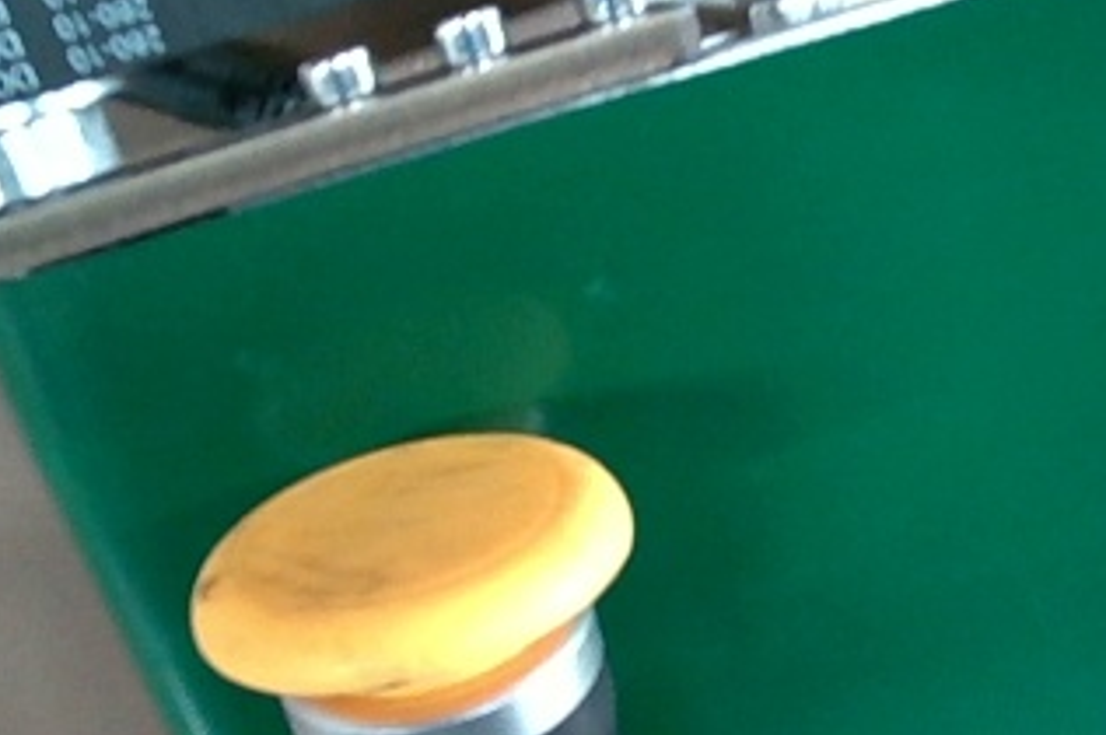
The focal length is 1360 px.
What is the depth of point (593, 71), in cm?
13.3
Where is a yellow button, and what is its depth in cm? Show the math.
Position in the image: (418, 572)
Opposite edges: (200, 653), (628, 510)
Size in the image = sqrt((628 - 200)^2 + (653 - 510)^2) = 451 px
Real size ≈ 3.8 cm
Distance = focal length * real size / size in the image = 1360 * 3.8 / 451 = 11.5 cm
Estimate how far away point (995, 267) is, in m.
0.14
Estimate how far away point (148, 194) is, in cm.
13.1
